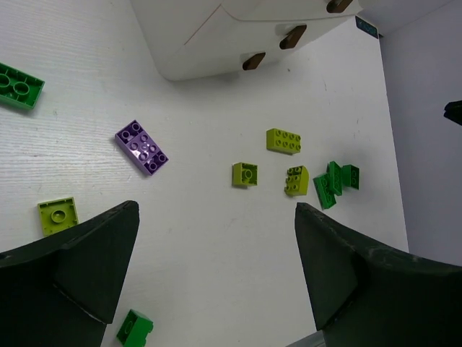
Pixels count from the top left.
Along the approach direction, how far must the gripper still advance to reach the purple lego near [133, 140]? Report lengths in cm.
16.4 centimeters
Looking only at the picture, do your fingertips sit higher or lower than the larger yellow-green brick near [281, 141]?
Lower
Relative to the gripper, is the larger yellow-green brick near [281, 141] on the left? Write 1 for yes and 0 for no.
0
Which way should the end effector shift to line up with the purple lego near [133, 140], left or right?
Left
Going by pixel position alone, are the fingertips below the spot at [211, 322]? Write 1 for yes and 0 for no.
0
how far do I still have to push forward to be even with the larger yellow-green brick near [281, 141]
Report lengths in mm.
266 millimeters
